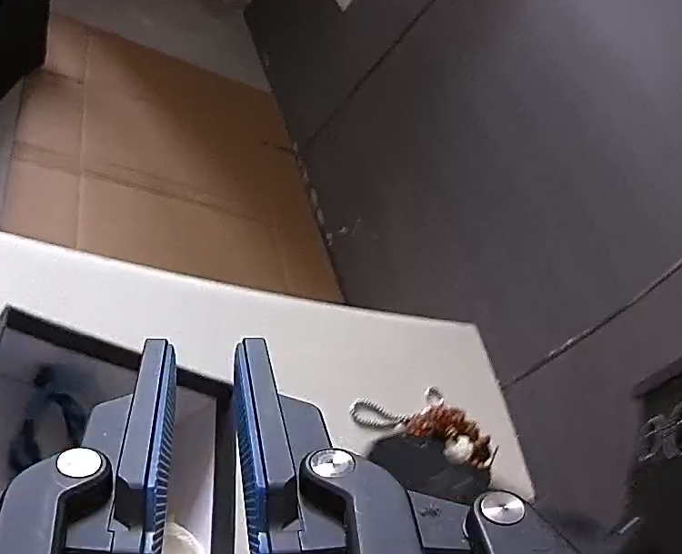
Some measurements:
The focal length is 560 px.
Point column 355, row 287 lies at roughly 116 centimeters from the camera.
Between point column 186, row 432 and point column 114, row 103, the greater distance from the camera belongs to point column 114, row 103.
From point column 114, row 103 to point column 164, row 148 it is 15 centimeters.
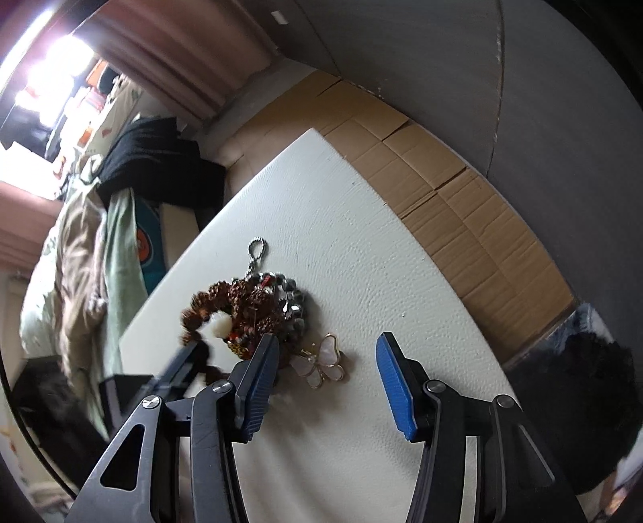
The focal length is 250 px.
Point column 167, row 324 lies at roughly 24 centimeters from the camera.
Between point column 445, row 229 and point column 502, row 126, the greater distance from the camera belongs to point column 445, row 229.
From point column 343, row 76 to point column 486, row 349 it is 111 centimeters.
